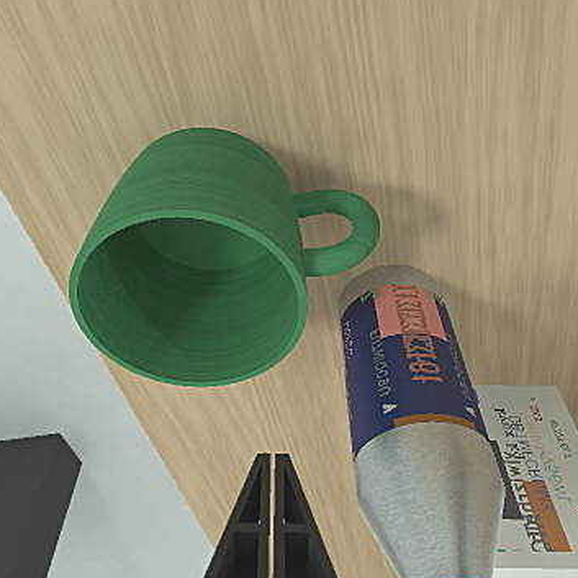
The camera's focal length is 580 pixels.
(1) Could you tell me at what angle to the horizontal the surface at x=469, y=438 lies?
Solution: 90 degrees
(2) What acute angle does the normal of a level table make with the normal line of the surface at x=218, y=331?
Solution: 87 degrees
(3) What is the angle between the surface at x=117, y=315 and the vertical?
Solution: 1 degree
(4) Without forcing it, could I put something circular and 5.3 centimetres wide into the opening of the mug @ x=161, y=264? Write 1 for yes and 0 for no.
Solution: 1
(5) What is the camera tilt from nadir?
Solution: 40 degrees
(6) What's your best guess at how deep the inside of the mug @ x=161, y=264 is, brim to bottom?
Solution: 6.5 centimetres
